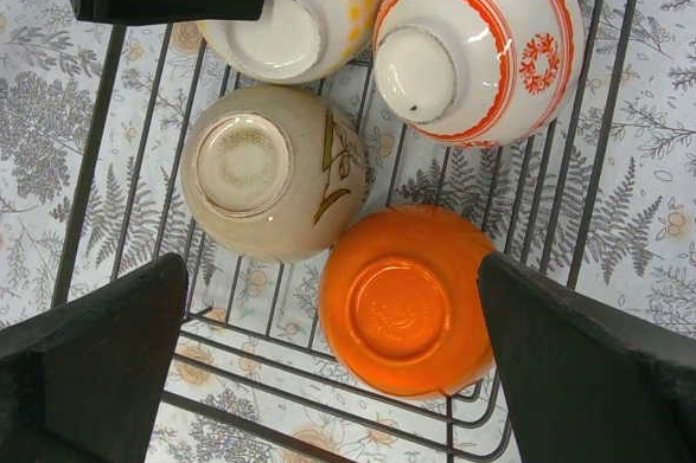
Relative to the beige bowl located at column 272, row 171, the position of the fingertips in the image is lower.
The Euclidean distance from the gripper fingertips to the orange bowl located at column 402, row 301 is 0.123 metres.
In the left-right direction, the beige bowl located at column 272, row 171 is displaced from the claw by 0.033 metres left.
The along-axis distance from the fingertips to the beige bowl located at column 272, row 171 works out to 0.108 metres.
